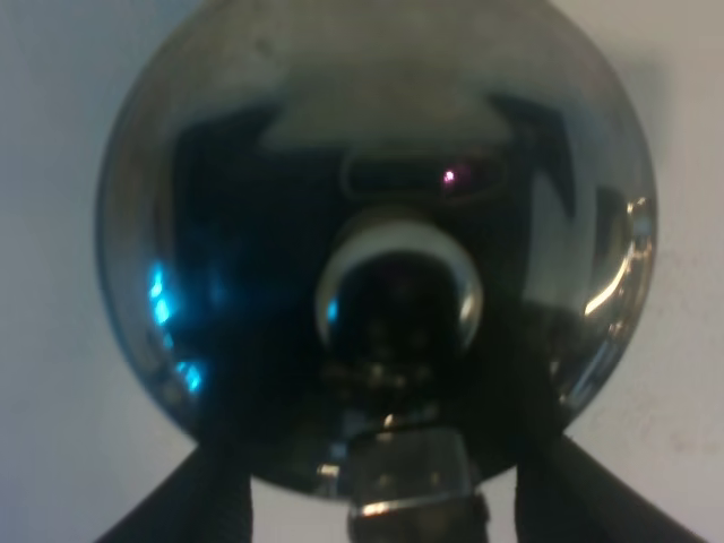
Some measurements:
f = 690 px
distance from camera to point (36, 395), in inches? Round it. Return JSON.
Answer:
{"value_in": 7}
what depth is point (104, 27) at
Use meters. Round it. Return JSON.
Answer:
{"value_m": 0.16}
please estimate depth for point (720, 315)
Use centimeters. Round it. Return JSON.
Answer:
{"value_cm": 18}
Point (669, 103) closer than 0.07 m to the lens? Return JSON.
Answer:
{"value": false}
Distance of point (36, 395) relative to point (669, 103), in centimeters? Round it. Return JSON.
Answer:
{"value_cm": 17}
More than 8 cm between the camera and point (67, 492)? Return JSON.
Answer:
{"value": true}
